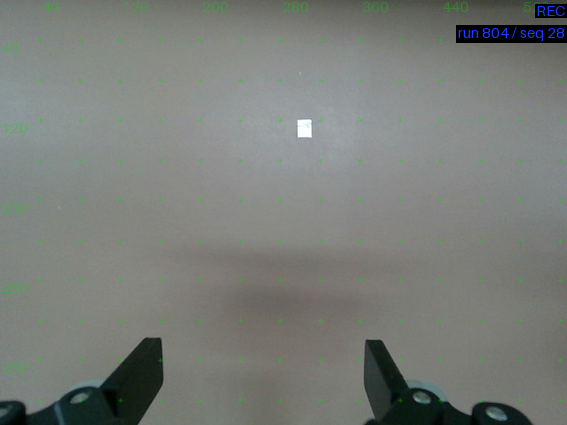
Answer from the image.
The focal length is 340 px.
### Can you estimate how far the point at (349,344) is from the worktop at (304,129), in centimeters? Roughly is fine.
About 40 centimetres

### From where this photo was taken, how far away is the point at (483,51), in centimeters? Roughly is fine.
About 55 centimetres

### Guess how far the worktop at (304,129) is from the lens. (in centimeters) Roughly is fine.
About 59 centimetres

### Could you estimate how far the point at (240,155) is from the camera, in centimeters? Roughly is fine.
About 60 centimetres

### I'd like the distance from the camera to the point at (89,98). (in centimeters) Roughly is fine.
About 60 centimetres

